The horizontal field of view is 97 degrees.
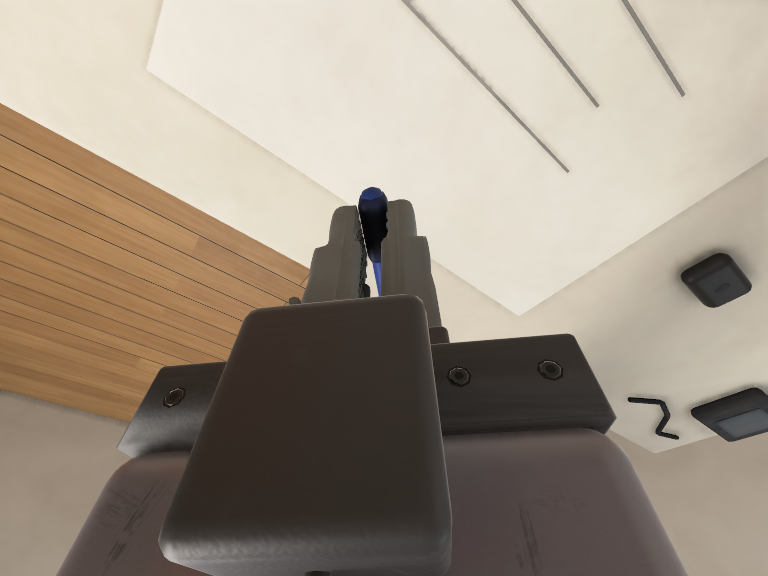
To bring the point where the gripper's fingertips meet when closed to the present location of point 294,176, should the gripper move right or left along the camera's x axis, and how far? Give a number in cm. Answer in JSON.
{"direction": "left", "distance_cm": 10.8}

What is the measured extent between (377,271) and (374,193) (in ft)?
0.139

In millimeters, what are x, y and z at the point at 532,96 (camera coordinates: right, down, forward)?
(155, -201, 356)

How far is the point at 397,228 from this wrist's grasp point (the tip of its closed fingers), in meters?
0.029

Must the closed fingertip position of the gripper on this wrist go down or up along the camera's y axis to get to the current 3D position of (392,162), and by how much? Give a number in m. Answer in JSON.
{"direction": "up", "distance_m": 0.123}

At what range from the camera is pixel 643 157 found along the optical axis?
1.312 ft

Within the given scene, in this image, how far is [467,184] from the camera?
16.68 inches

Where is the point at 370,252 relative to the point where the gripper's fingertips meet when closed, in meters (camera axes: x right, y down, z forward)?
(-0.003, 0.010, 0.006)

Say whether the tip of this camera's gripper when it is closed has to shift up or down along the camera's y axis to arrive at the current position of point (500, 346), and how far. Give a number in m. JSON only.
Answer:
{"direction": "down", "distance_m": 0.039}

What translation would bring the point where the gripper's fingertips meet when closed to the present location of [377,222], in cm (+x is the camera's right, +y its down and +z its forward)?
(0.1, -0.2, -0.6)

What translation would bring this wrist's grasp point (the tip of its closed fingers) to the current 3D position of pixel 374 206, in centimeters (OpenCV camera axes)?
(-0.1, -0.8, -1.1)

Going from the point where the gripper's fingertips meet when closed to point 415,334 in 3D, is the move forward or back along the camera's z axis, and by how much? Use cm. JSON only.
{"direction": "back", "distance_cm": 10.6}

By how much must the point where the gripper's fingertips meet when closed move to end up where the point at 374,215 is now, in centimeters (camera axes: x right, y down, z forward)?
(-0.1, -0.5, -0.9)

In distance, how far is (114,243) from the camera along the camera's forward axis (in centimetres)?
137.5

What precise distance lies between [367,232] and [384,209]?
0.045 ft

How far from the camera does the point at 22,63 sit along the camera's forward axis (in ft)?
1.123

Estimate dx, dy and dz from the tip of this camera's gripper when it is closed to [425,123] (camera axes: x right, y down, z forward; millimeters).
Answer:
(49, -154, 219)

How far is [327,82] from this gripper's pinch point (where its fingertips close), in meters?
0.271

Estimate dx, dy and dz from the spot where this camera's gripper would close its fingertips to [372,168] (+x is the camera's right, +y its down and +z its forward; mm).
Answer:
(-10, -117, 254)
